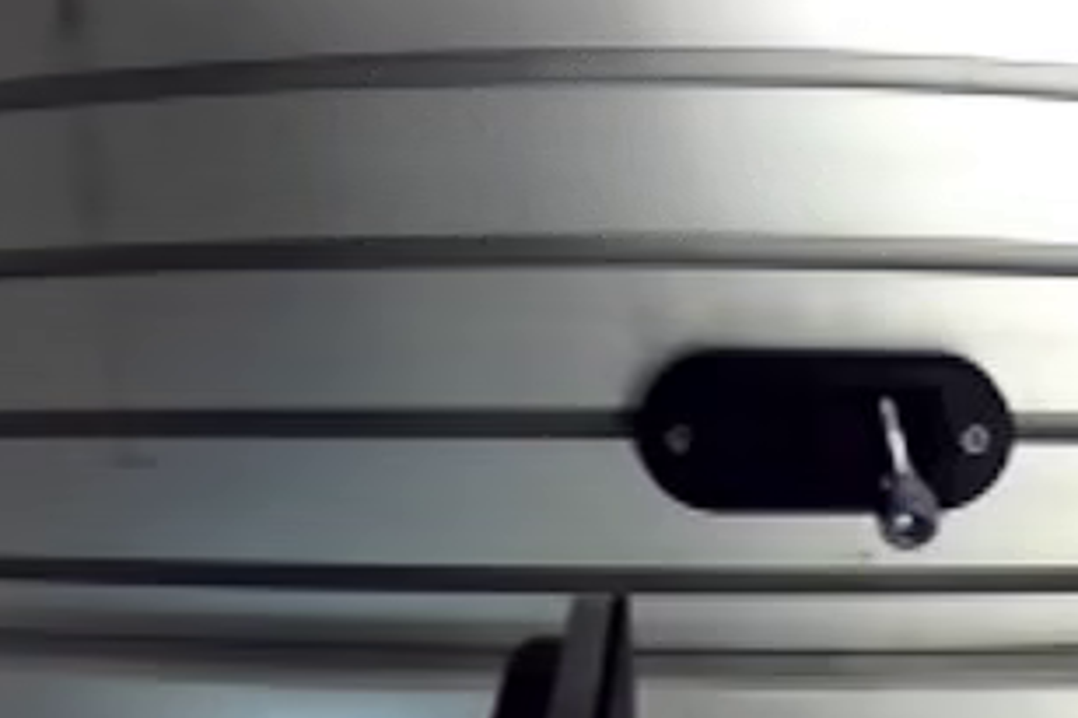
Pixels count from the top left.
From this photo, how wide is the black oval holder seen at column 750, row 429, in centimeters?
I'd estimate 4.4 centimeters.
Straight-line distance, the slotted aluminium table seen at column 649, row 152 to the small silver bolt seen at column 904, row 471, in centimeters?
My estimate is 10.7 centimeters.
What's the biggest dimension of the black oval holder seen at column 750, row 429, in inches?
It's about 4.1 inches long.
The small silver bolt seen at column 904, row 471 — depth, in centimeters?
Close to 34.4 centimeters.
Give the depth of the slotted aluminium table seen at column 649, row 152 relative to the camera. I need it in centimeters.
Its depth is about 34.7 centimeters.
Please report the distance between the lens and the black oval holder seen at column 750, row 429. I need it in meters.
Roughly 0.361 meters from the viewpoint.
